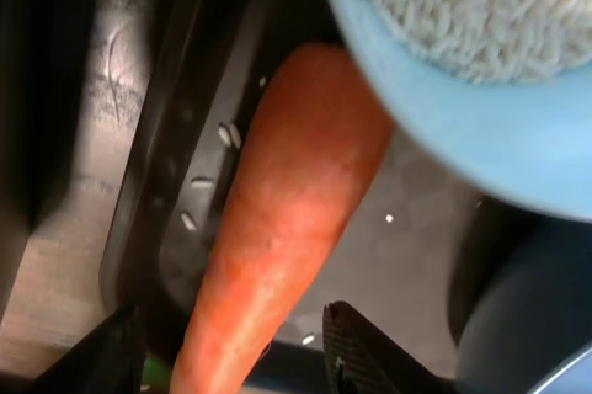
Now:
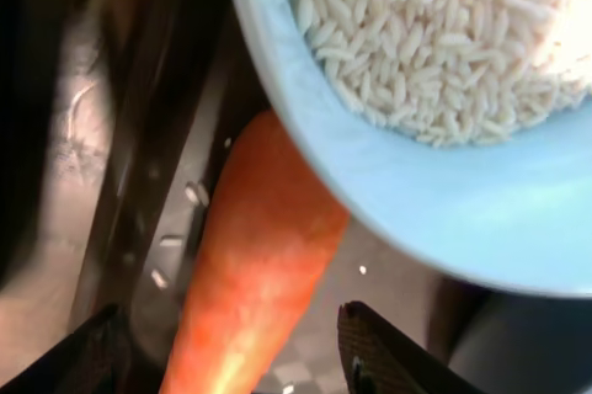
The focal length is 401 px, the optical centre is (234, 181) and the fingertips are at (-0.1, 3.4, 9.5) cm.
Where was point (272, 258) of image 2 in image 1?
[307, 190]
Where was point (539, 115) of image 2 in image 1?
[585, 54]
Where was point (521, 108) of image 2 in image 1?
[567, 46]
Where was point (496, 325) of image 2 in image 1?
[522, 276]
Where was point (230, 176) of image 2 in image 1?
[267, 109]
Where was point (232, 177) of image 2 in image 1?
[269, 110]
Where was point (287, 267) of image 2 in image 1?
[322, 198]
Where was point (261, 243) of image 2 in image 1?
[297, 174]
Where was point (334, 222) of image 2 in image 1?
[373, 153]
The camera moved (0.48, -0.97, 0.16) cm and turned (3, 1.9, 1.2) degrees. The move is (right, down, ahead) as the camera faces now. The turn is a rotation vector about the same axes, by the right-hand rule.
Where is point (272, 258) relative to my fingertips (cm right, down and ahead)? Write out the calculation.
In image 1: (307, 190)
Lens distortion: small
Corrected for the turn = (307, 190) rotated by (-3, -1.9, -1.2) degrees = (294, 210)
Parallax in y = 210 − 258 = -48 px
Pixels from centre = 210 − 181 = 29 px
Depth = (focal length × move down − pixels from centre × move ahead) / parallax = (401 × (-0.97) − 29 × 0.16) / (-48) = (-388.97 − 4.64) / (-48) = -393.61 / (-48) = 8.2 cm
Right of the camera = (x − centre x) × depth / focal length = (272 − 234) × 8.2 / 401 = 0.8 cm
Down from the camera = (y − centre y) × depth / focal length = (258 − 181) × 8.2 / 401 = 1.6 cm
Offset = (right, down, depth) − fingertips = (0.8, 1.6, 8.2) − (-0.1, 3.4, 9.5) = (0.9, -1.8, -1.3) cm
Between the fingers? no
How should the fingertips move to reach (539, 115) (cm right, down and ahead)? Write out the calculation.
In image 1: (585, 54)
Lens distortion: small
Corrected for the turn = (585, 54) rotated by (-3, -1.9, -1.2) degrees = (555, 73)
Parallax in y = 73 − 115 = -42 px
Pixels from centre = 73 − 181 = -108 px
Depth = (focal length × move down − pixels from centre × move ahead) / parallax = (401 × (-0.97) − (-108) × 0.16) / (-42) = (-388.97 − (-17.28)) / (-42) = -371.69 / (-42) = 8.8 cm
Right of the camera = (x − centre x) × depth / focal length = (539 − 234) × 8.8 / 401 = 6.7 cm
Down from the camera = (y − centre y) × depth / focal length = (115 − 181) × 8.8 / 401 = -1.4 cm
Offset = (right, down, depth) − fingertips = (6.7, -1.4, 8.8) − (-0.1, 3.4, 9.5) = (6.8, -4.8, -0.7) cm
Between the fingers? no
